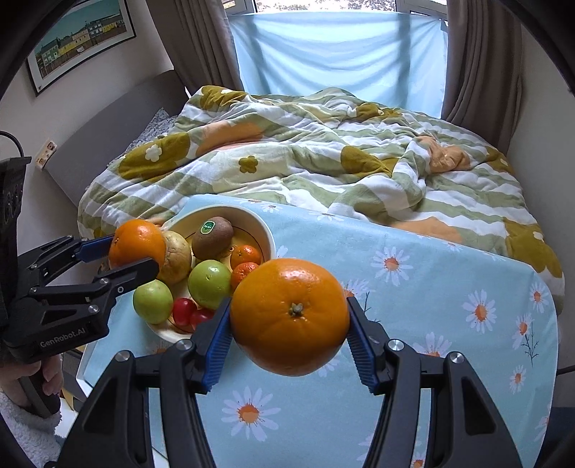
- Which one is closer up, the daisy tablecloth near column 431, row 288 or point column 415, row 95?
- The daisy tablecloth near column 431, row 288
- Find the distance between the bowl near column 264, row 225 and the camera.
- About 27.1 cm
- Estimate how far from the lens point column 276, row 428 is.
- About 16.9 cm
- Quick one: depth of point column 228, row 271?
- About 23.2 cm
- What's the z-distance of point column 136, row 256 from the camera?
- About 13.8 cm
- Tell me how far into the scene point column 144, row 173 sits, measured from the camera.
- About 72.3 cm
- depth of point column 166, row 97
- About 105.4 cm
- Find out if point column 362, row 414 is farther than 7.3 cm from the camera
- Yes
